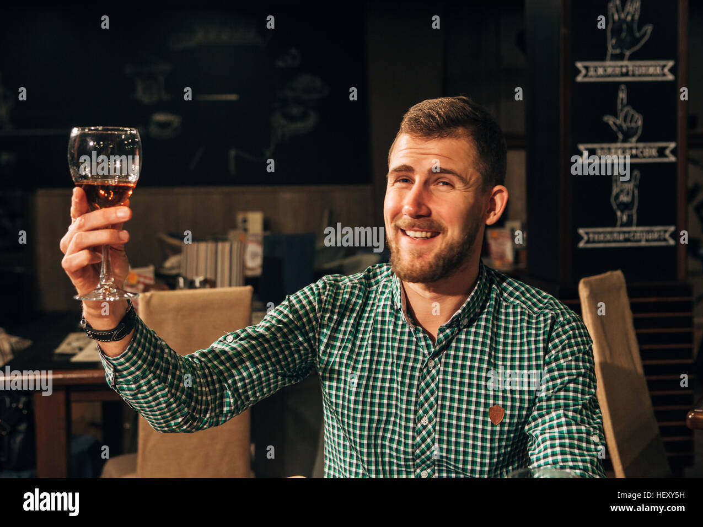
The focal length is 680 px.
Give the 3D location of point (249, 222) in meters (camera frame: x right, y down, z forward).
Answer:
(-0.95, -0.38, 6.35)

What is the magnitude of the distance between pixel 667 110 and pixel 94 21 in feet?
18.0

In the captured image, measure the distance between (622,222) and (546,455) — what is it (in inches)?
93.2

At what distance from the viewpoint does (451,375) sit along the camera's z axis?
1.28 meters

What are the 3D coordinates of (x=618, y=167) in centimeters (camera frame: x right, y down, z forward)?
(125, -45, 316)

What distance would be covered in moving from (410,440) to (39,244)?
599 cm

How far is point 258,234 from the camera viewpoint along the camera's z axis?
442cm

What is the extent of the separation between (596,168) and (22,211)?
17.4ft

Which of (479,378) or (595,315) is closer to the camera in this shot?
(479,378)

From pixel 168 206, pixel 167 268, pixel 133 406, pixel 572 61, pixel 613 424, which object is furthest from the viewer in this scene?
pixel 168 206

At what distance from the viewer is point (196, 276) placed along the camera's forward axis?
3603 millimetres

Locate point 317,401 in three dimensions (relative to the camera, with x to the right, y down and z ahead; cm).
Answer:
(-13, 55, 272)

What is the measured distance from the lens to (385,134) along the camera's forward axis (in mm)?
6647

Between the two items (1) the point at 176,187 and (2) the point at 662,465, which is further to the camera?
(1) the point at 176,187

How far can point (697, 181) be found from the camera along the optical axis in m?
6.29

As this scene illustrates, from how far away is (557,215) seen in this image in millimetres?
3200

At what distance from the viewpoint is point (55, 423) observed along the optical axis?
7.39 ft

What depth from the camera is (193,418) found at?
1181 millimetres

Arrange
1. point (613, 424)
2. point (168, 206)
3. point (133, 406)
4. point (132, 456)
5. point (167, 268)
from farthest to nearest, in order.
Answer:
point (168, 206), point (167, 268), point (132, 456), point (613, 424), point (133, 406)

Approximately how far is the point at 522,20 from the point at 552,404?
6366 millimetres

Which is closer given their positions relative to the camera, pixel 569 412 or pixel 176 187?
pixel 569 412

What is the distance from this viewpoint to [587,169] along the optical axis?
3146mm

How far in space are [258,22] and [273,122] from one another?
1.00m
